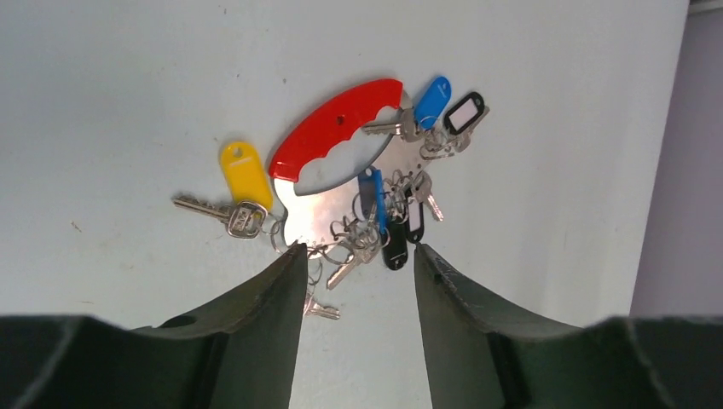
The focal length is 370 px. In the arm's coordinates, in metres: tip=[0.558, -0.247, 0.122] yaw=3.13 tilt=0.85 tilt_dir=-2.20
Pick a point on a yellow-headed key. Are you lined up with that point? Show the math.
Yellow-headed key: at (245, 175)
Where the gripper would land, going straight down: (272, 206)
Gap right in the picture ≈ -0.015 m
Gap up in the picture ≈ 0.021 m
Picture right, in the arm's axes = (cos(yaw), sin(yaw)) = (cos(3.13), sin(3.13)) = (-1.000, 0.012)
Picture up, in the arm's axes = (-sin(yaw), cos(yaw)) = (-0.012, -1.000)
Move = gap right × picture right + gap up × picture up = -0.015 × (-1.000, 0.012) + 0.021 × (-0.012, -1.000) = (0.015, -0.021) m
Target = tip + move = (0.558, -0.247) + (0.015, -0.021) = (0.573, -0.268) m
Length of the move = √(0.015² + (-0.021)²) = 0.026 m
Lined up (within 0.02 m)? 0.026 ≥ 0.02, so no
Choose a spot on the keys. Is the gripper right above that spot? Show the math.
Keys: at (376, 230)
Where the gripper would land, going straight down: (272, 206)
Gap right in the picture ≈ 0.083 m
Gap up in the picture ≈ -0.030 m
Picture right, in the arm's axes = (cos(yaw), sin(yaw)) = (cos(3.13), sin(3.13)) = (-1.000, 0.012)
Picture up, in the arm's axes = (-sin(yaw), cos(yaw)) = (-0.012, -1.000)
Move = gap right × picture right + gap up × picture up = 0.083 × (-1.000, 0.012) + (-0.030) × (-0.012, -1.000) = (-0.083, 0.031) m
Target = tip + move = (0.558, -0.247) + (-0.083, 0.031) = (0.475, -0.216) m
Length of the move = √((-0.083)² + 0.031²) = 0.089 m
Lined up (within 0.02 m)? 0.089 ≥ 0.02, so no
